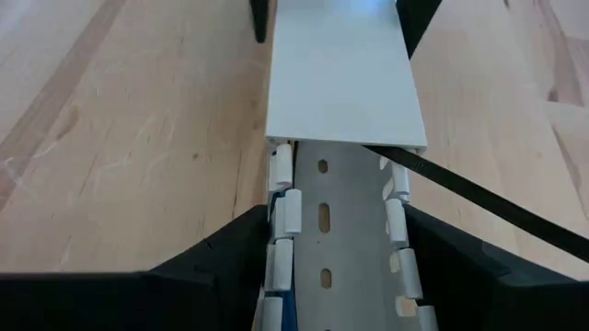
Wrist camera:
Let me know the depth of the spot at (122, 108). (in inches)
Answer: It's roughly 6 in from the lens.
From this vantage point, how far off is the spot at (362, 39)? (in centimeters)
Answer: Around 11 cm.
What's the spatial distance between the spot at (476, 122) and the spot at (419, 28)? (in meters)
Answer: approx 0.08 m
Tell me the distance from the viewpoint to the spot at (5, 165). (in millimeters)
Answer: It's roughly 119 mm from the lens.
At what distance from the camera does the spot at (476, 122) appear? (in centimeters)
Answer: I'd estimate 17 cm.
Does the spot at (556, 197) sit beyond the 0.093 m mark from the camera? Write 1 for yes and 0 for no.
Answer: 1
